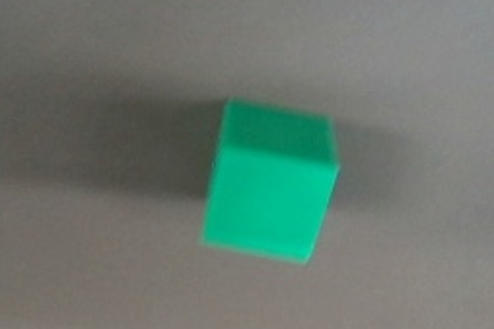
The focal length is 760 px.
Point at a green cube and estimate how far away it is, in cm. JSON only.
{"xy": [269, 182], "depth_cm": 22.9}
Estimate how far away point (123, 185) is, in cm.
26.8
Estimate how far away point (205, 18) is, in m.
0.23
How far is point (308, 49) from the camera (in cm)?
23.5
